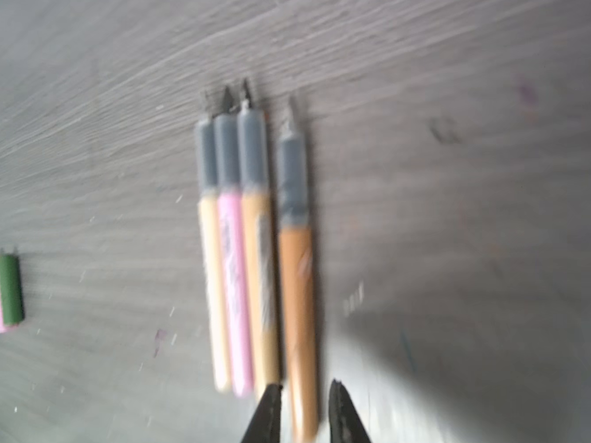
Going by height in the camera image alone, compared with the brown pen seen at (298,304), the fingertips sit lower.
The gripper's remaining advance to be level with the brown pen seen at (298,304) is 2.7 centimeters.
